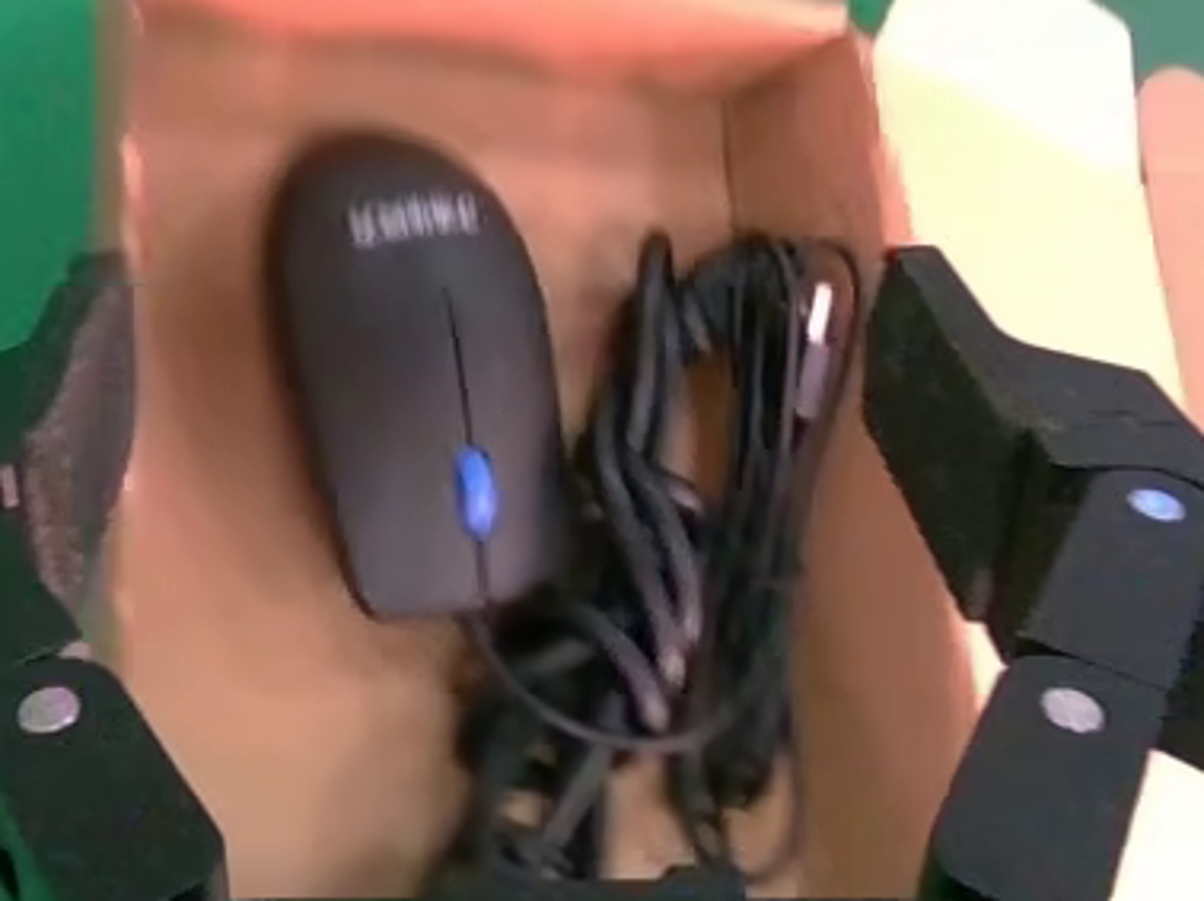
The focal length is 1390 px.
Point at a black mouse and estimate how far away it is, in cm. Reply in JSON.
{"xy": [399, 275], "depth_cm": 28.7}
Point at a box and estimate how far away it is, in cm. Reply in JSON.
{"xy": [664, 100], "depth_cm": 36.4}
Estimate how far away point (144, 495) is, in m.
0.28
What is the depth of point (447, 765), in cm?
29.3
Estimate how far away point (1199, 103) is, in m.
0.48
